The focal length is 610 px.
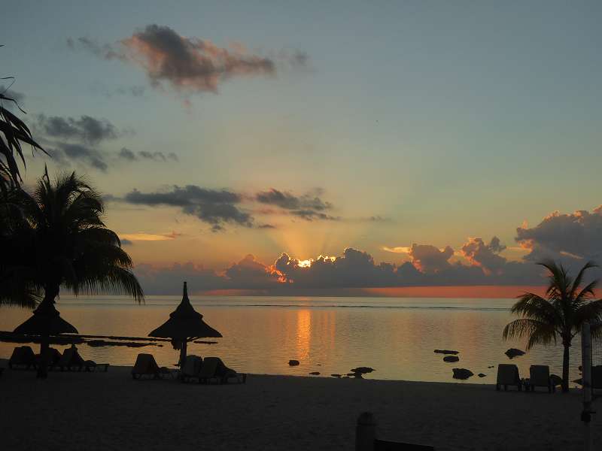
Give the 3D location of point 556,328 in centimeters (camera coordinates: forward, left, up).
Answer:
(2020, -841, -338)

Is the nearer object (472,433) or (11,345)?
(472,433)

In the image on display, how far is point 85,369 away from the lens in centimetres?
2448

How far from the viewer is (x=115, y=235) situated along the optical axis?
2197 centimetres

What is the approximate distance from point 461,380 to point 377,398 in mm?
18951

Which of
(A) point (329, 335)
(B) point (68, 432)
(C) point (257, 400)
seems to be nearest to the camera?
(B) point (68, 432)

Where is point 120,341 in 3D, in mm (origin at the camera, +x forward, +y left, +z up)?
(63750, 18791, -12072)

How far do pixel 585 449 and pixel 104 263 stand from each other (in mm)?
17617

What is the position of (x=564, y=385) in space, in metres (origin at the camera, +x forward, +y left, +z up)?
(19.84, -8.52, -5.17)

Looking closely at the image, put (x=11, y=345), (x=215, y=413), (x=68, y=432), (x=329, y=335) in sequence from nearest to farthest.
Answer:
(x=68, y=432), (x=215, y=413), (x=11, y=345), (x=329, y=335)

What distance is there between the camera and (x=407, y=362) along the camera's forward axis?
1767 inches

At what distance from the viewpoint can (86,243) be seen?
20.2 metres

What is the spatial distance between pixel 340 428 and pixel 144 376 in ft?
41.3

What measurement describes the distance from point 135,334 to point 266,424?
222ft

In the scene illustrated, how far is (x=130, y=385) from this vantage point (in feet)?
62.1

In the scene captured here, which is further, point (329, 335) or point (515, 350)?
point (329, 335)

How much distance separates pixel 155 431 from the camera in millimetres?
11062

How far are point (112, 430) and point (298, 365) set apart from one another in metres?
32.0

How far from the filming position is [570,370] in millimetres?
39531

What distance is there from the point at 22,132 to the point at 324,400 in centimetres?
1086

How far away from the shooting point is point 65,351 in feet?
80.2

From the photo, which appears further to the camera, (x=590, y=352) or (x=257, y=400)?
(x=257, y=400)

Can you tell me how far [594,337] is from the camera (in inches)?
790
